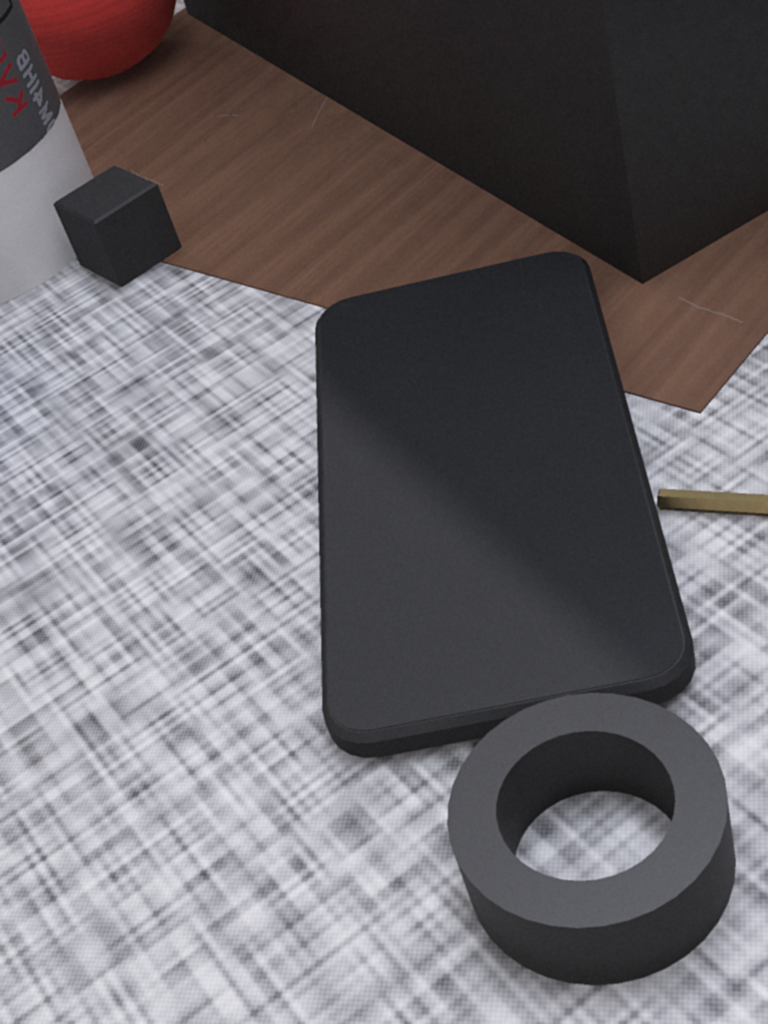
pixel [465, 279] camera depth	16.1 in
line length the cube at pixel [118, 225] to the phone at pixel [483, 511]	7.1 in
pixel [597, 952] observed depth	9.8 in
lens-to-cube at pixel [118, 225] distance	17.9 in
the phone at pixel [483, 511] distance to camera	13.3 in
measured depth of pixel [113, 225]	17.9 in
pixel [523, 178] depth value	16.9 in
